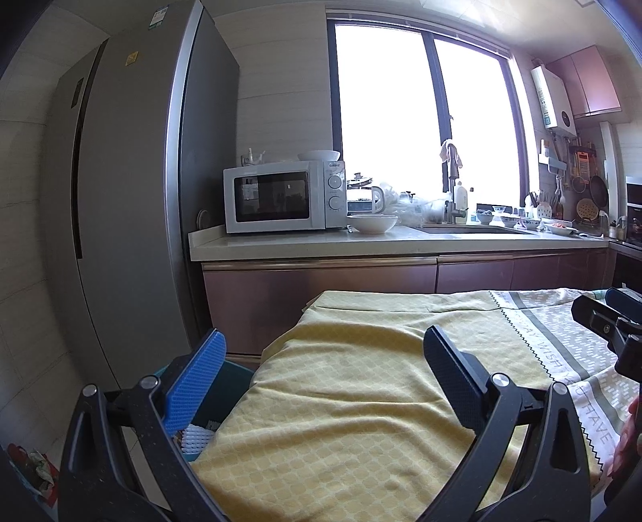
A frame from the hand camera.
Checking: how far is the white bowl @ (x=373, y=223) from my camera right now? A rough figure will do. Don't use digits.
Eighty-two centimetres.

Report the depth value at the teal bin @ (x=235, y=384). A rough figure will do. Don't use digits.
Thirty-five centimetres.

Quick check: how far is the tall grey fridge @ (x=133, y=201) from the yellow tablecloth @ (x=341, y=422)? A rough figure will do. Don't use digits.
Seventy-five centimetres.

